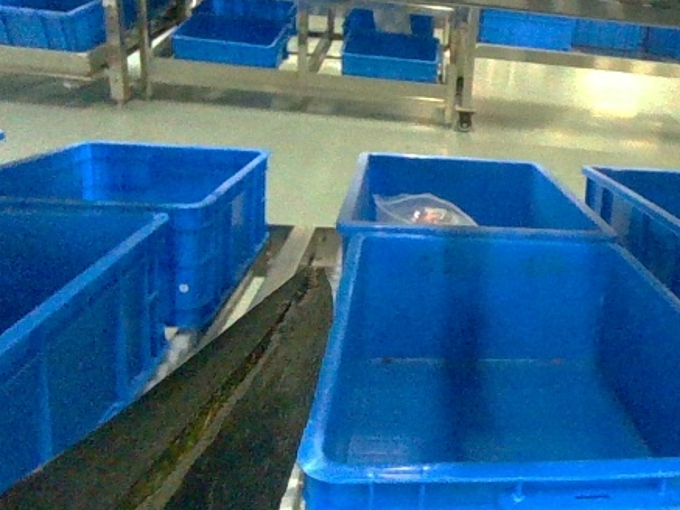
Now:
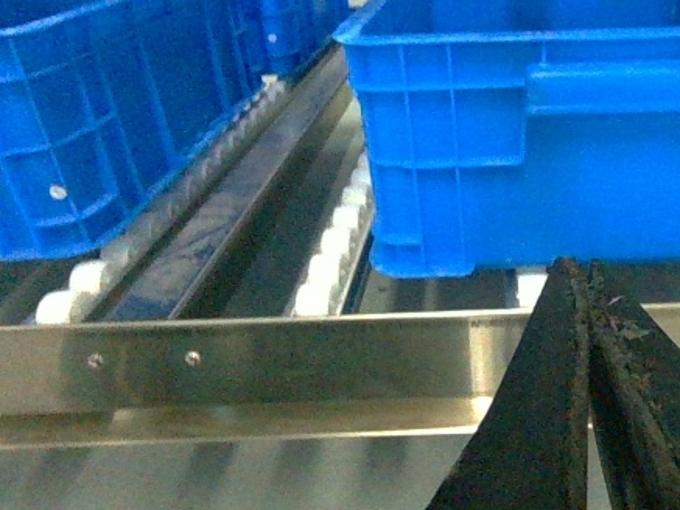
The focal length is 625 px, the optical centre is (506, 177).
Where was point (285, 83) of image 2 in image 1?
[190, 336]
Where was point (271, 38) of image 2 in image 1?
[182, 288]
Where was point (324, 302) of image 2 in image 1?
out of view
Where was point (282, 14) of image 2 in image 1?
[199, 264]
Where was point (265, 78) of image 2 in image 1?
[168, 334]
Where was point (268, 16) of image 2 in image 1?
[184, 267]
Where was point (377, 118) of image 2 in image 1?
out of view
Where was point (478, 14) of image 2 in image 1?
[411, 291]
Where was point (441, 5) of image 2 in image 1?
[374, 279]
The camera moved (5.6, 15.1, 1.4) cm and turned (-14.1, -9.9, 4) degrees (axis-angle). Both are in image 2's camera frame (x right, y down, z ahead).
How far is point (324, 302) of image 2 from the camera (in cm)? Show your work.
In image 1: out of view, so can't triangulate
Depth by eye ≈ 41.1 cm
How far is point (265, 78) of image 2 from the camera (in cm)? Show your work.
In image 1: (168, 334)
Lens distortion: small
Corrected for the turn = (168, 334) rotated by (14.1, 9.9, -4) degrees = (311, 189)
Shift in y = 189 − 78 = 111 px
Pixels from centre = 189 − 177 = 12 px
Depth = (focal length × move down − pixels from centre × move ahead) ÷ shift = (625 × 15.1 − 12 × 1.4) ÷ 111 = (9437.5 − 16.8) ÷ 111 = 9420.7 ÷ 111 = 84.9 cm
